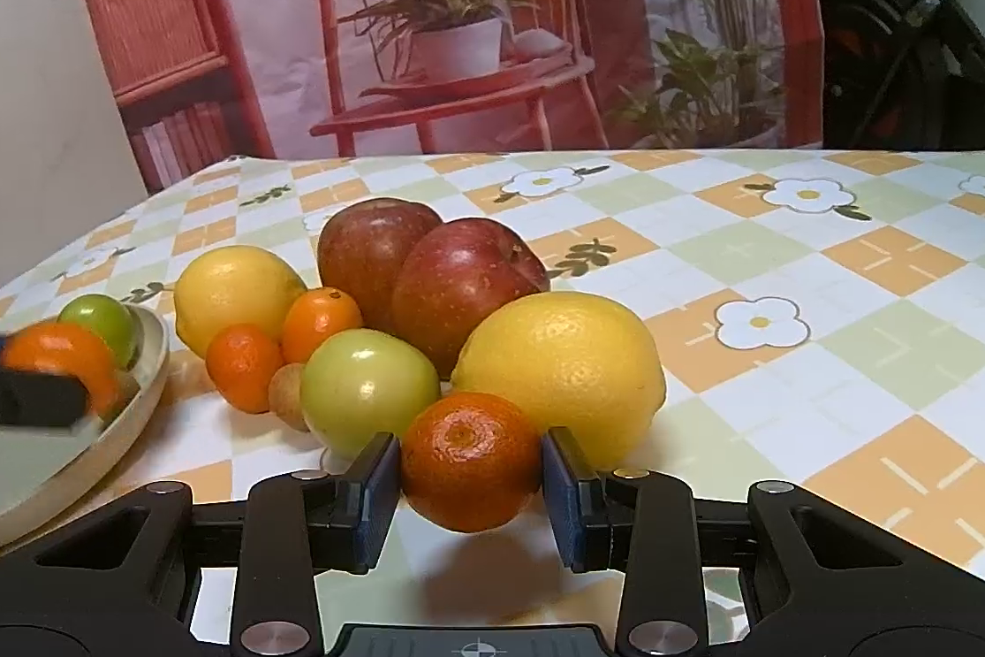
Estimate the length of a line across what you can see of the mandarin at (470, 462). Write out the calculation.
Actual size ≈ 3.1 cm
Edge pixels: (468, 532), (473, 393)
Size in pixels = √((473 − 468)² + (532 − 393)²) = 139 px
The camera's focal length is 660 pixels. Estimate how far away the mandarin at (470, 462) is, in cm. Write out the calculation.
Depth = focal length × actual size ÷ size in pixels = 660 × 3.1 ÷ 139 = 14.7 cm
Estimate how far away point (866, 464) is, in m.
0.171
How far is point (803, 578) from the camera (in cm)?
6.3
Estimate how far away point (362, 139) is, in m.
0.985
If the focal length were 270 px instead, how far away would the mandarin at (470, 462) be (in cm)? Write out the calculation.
Depth = focal length × actual size ÷ size in pixels = 270 × 3.1 ÷ 139 = 6.0 cm
